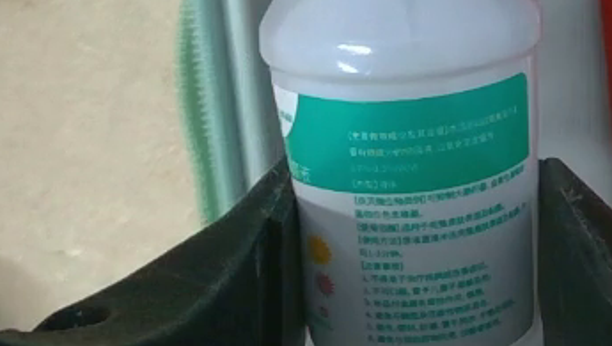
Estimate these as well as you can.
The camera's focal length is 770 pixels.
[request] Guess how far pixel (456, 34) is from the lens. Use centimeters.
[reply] approximately 10.4 cm
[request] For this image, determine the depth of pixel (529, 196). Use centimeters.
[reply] approximately 12.0 cm
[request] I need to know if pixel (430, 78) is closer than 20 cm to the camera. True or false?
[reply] true
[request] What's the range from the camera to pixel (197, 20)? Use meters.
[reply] approximately 0.148 m
